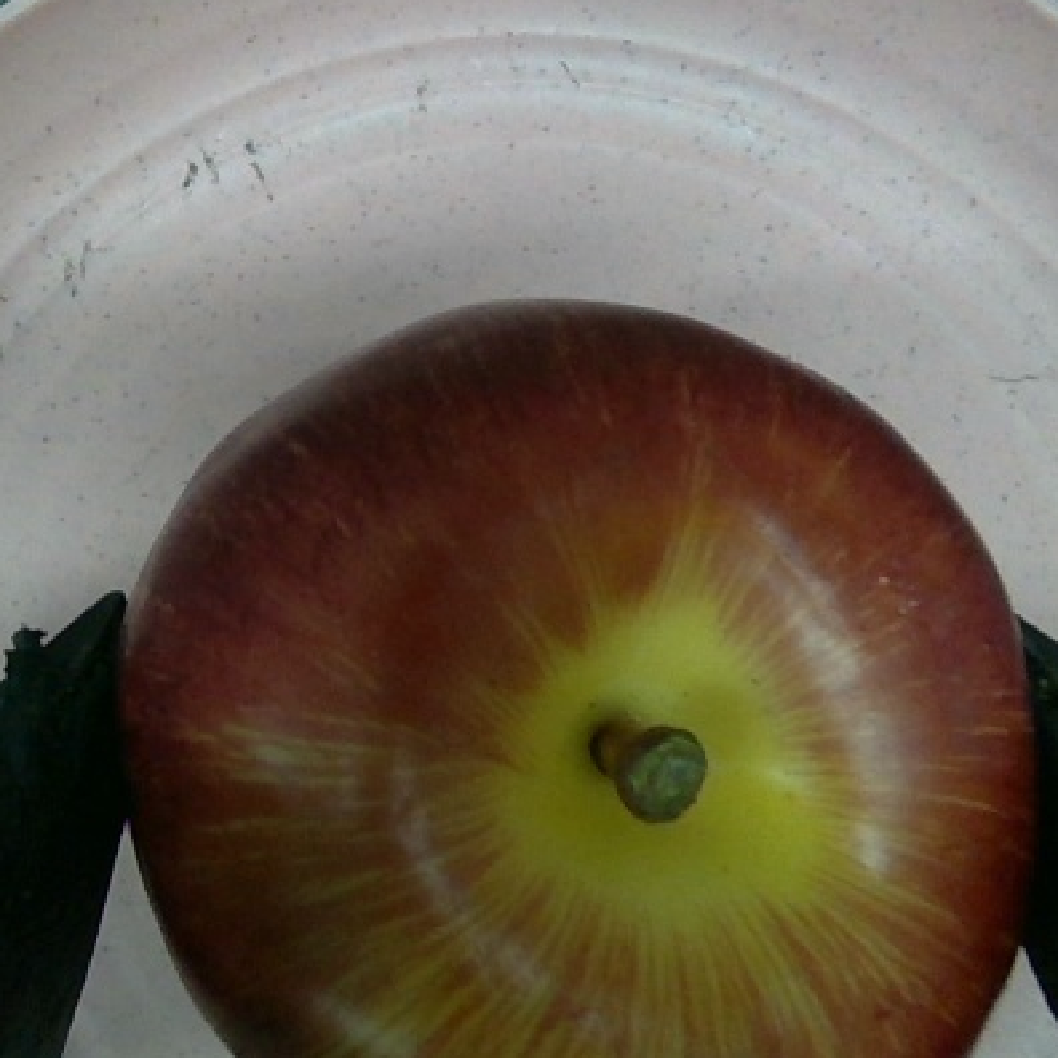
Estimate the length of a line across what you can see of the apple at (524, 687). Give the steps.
Real size ≈ 6.8 cm
Opposite edges: (121, 687), (1024, 687)
Size in the image = 1024 - 121 = 903 px
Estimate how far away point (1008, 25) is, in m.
0.14
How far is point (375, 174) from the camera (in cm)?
15.4
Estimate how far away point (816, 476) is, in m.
0.08
